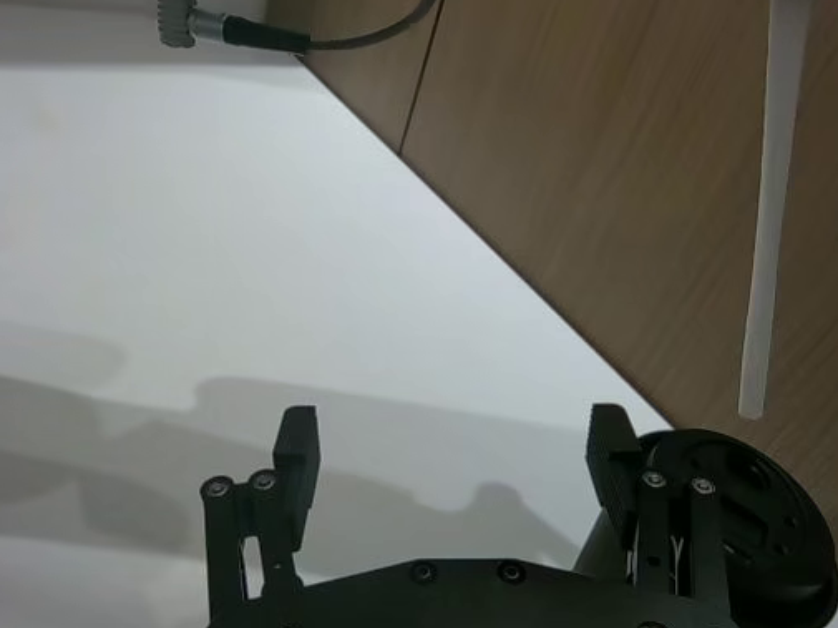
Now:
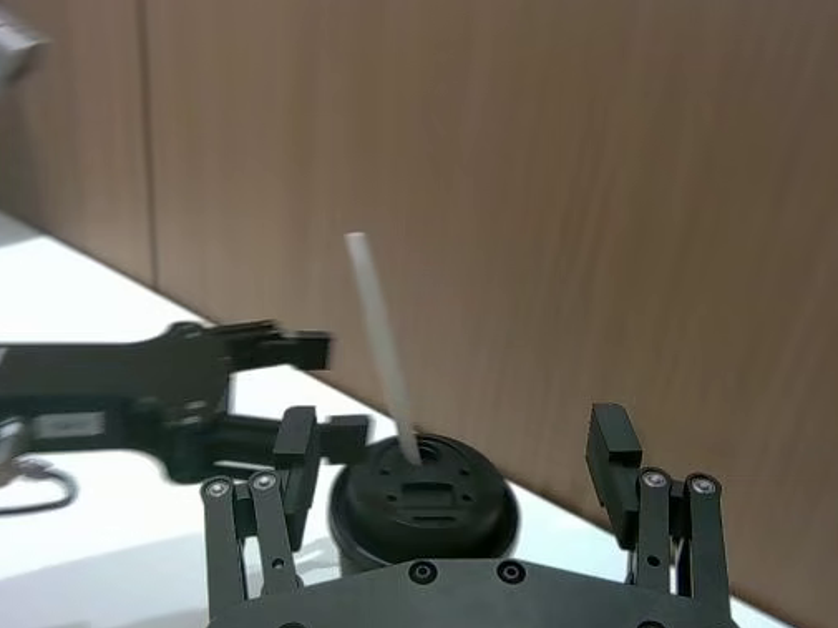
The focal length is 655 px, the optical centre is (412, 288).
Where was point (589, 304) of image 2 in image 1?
out of view
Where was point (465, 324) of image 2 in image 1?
[718, 291]
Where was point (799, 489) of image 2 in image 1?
out of view
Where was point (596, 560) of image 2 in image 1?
hidden
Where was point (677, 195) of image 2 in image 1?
out of view
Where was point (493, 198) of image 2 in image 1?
[813, 153]
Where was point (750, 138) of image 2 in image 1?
out of view
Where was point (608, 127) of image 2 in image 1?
out of view
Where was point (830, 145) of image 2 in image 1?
out of view
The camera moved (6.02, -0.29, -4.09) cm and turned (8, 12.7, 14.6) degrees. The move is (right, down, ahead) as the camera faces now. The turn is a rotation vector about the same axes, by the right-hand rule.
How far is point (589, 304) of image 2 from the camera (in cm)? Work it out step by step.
In image 1: out of view, so can't triangulate
Estimated depth ≈ 40.5 cm
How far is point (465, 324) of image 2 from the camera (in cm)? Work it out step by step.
In image 1: (718, 291)
Lens distortion: small
Without the rotation = (718, 291) rotated by (-8, -12.7, -14.6) degrees = (560, 324)
Shift in x = 560 − 465 = 95 px
Pixels from centre = 560 − 412 = 148 px
Depth = (focal length × move right − pixels from centre × move ahead) / shift = (655 × 6.02 − 148 × (-4.09)) / 95 = (3943.1 − (-605.32)) / 95 = 4548.42 / 95 = 47.9 cm
